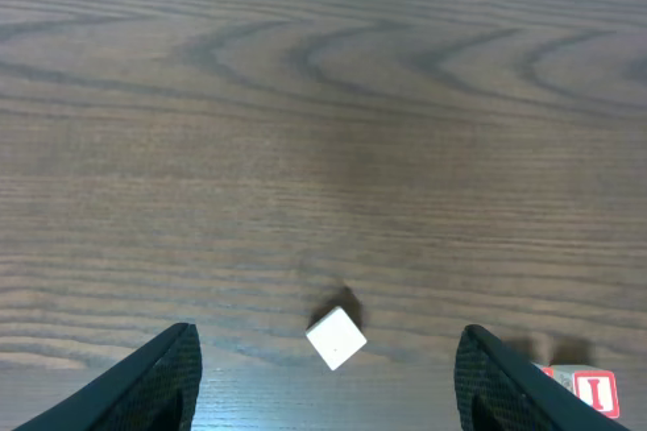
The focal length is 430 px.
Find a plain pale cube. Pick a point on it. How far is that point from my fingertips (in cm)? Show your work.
Where the fingertips would meet: pixel (320, 345), depth ≈ 9.5 cm
Plain pale cube: pixel (337, 339), depth ≈ 29.1 cm
Forward = object depth − fingertip depth = 29.1 − 9.5 = 19.6 cm
Right of the fingertips ≈ 1.0 cm
Down from the fingertips ≈ 6.5 cm
Total distance = √(forward² + right² + down²) = √(19.6² + 1.0² + 6.5²) = 20.7 cm
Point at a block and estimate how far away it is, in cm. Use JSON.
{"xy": [589, 382], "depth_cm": 29.3}
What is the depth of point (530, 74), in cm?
38.3
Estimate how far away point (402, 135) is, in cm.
36.2
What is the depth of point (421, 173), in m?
0.355
